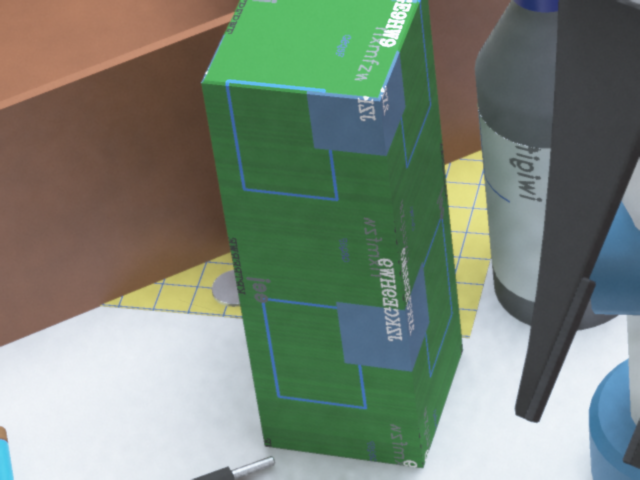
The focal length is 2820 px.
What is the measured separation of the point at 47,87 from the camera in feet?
3.643

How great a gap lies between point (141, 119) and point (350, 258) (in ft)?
0.479

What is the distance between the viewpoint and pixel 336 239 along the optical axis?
1028mm

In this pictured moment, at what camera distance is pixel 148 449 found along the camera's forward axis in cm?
112.7

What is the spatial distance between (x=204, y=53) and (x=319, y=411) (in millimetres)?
154

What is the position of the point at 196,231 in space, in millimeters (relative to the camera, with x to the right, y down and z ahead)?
(-52, -4, 1189)

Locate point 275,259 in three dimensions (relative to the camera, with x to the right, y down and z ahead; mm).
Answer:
(-16, 7, 1044)

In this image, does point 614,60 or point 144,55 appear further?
point 144,55

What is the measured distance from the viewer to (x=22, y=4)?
1.345 metres

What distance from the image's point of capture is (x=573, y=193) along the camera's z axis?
0.623 m

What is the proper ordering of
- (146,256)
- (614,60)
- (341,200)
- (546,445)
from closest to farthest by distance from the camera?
(614,60), (341,200), (546,445), (146,256)

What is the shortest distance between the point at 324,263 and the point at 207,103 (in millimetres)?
81

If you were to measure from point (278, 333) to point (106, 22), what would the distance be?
30.3 centimetres

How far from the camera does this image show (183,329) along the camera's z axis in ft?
3.855

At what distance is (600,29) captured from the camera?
625mm

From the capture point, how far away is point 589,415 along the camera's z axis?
42.21 inches

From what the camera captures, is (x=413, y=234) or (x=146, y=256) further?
(x=146, y=256)
